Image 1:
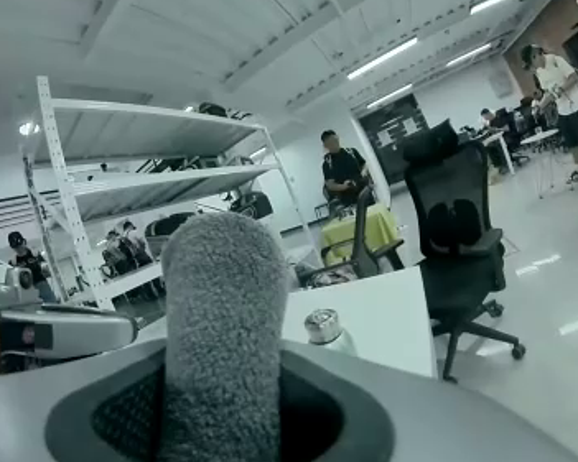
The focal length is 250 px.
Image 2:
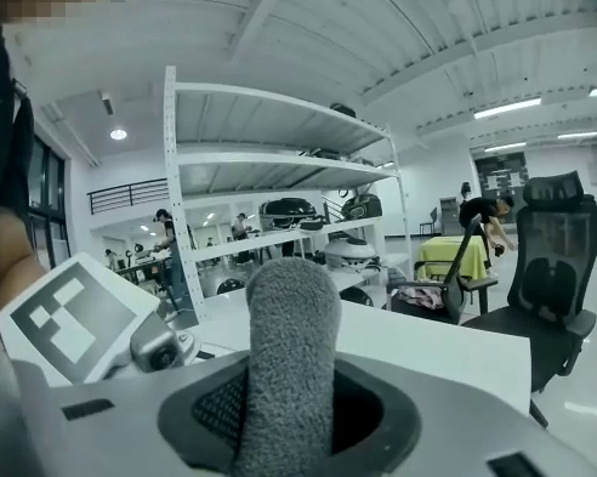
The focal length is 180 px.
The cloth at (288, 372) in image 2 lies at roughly 0.057m from the camera.
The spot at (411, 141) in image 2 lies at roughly 3.897m from the camera.
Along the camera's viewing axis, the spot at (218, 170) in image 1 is 1.527m out.
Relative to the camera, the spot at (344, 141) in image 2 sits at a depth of 1.808m.
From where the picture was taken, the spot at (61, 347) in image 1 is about 0.132m away.
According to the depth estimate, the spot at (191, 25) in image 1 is 1.768m from the camera.
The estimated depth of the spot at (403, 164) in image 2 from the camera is 4.997m.
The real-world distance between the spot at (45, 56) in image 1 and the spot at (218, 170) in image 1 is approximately 1.812m.
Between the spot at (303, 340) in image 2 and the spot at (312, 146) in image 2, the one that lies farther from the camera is the spot at (312, 146) in image 2.
